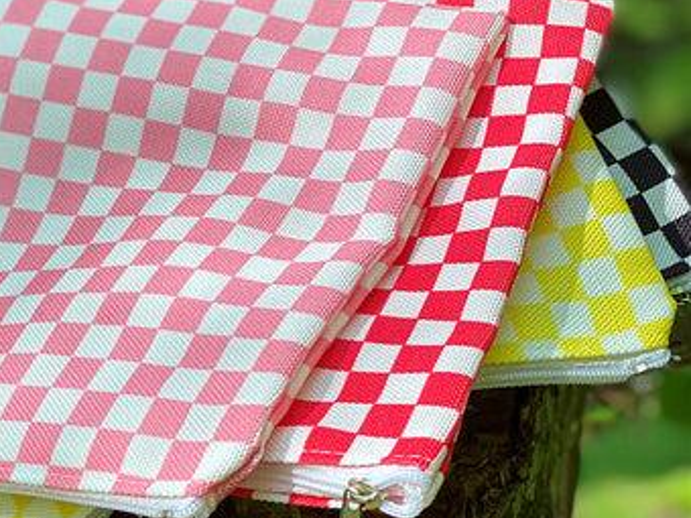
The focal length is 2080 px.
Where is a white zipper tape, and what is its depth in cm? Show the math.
Location: (570, 370)
Edges: (474, 380), (667, 360)
Size in pixels = √((667 - 474)² + (380 - 360)²) = 194 px
True size ≈ 6.9 cm
Distance from the camera = focal length · true size / size in pixels = 2080 · 6.9 / 194 = 74.0 cm
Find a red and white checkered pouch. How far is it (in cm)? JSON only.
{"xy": [444, 265], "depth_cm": 73.3}
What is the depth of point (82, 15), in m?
0.801
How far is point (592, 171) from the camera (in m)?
0.762
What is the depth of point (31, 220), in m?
0.767
